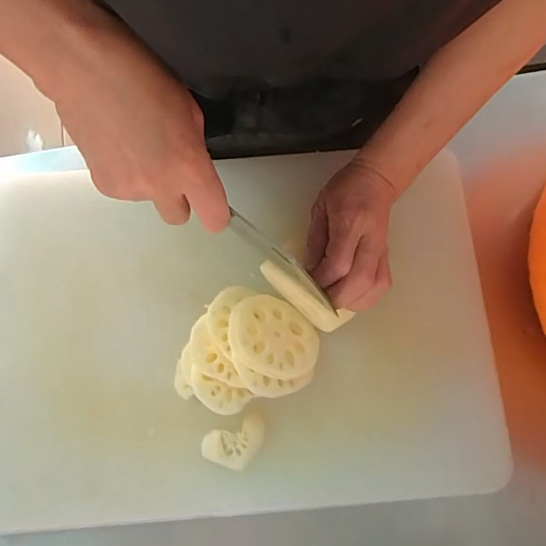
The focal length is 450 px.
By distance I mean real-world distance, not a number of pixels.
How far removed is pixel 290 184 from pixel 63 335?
0.833 ft

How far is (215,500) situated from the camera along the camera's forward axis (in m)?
0.370

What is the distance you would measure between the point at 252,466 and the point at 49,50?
0.328 m

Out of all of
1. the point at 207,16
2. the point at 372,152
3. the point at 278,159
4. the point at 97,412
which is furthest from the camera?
the point at 278,159

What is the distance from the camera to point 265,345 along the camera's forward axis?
366 mm

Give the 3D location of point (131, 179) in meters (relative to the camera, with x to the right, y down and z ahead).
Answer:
(-0.075, -0.049, 0.239)

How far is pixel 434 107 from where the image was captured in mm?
330

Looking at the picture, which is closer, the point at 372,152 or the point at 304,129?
the point at 372,152

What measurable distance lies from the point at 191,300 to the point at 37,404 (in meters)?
0.161

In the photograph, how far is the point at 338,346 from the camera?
0.408 meters

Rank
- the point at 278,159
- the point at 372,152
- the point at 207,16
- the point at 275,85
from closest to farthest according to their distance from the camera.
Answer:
1. the point at 207,16
2. the point at 275,85
3. the point at 372,152
4. the point at 278,159

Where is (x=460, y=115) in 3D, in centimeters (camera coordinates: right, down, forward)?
(13.9, -11.7, 33.3)

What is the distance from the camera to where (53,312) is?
0.414 meters

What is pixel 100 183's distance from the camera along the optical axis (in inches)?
9.92

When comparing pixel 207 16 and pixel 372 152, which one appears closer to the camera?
pixel 207 16

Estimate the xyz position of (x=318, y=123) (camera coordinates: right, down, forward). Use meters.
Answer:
(0.040, -0.131, 0.394)

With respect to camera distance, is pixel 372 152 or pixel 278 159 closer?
pixel 372 152

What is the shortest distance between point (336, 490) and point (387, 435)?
0.210 ft

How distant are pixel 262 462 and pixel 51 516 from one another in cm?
17.7

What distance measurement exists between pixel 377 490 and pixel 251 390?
139 mm

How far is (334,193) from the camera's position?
343mm

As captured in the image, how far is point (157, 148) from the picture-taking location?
229 millimetres

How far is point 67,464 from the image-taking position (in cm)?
37.9
